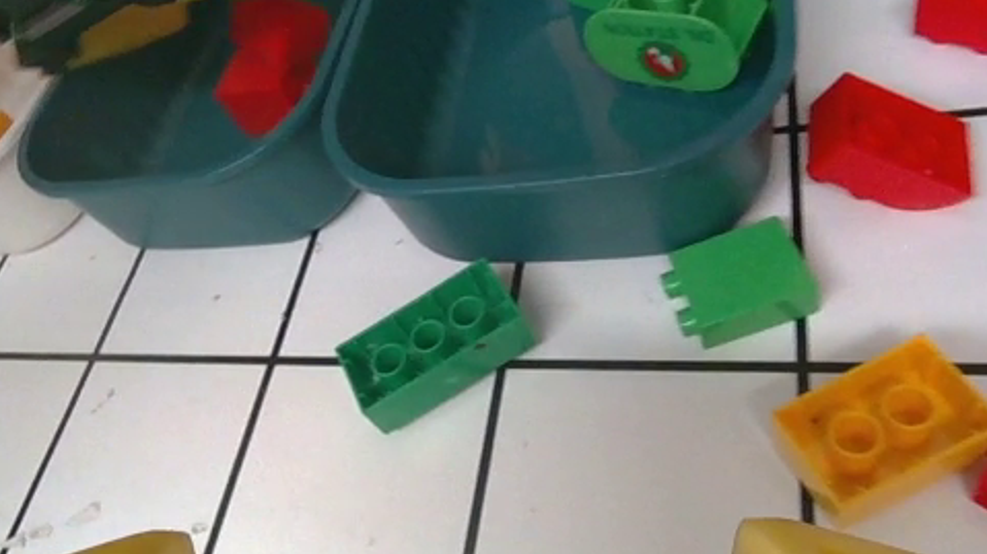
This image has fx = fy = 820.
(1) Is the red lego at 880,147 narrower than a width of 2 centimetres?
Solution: no
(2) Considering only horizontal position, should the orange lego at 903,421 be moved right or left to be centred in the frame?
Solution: left
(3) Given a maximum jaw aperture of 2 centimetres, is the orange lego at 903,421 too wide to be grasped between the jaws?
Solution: yes
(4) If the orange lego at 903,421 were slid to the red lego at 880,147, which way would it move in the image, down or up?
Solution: up
